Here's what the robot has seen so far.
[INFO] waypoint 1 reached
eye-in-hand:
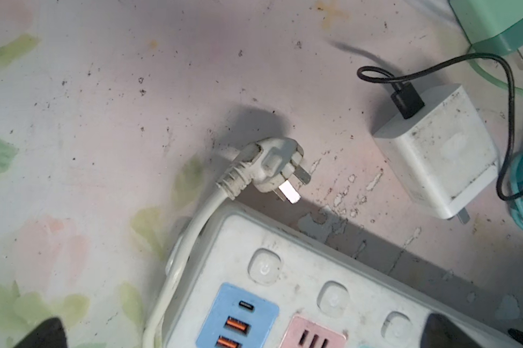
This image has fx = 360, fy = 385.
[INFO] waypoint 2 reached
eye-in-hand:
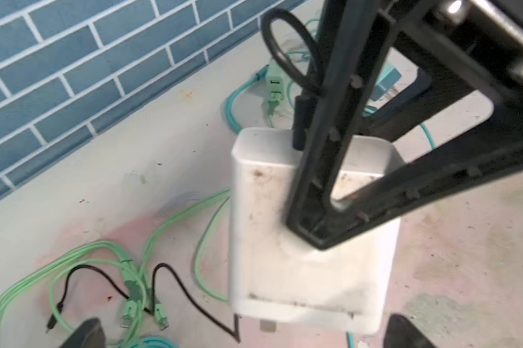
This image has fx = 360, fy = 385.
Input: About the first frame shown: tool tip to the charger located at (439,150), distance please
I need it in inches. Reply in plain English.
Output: About 6.6in from the charger located at (439,150).
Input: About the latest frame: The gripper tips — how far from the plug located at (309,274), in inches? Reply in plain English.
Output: The gap is 1.2in.
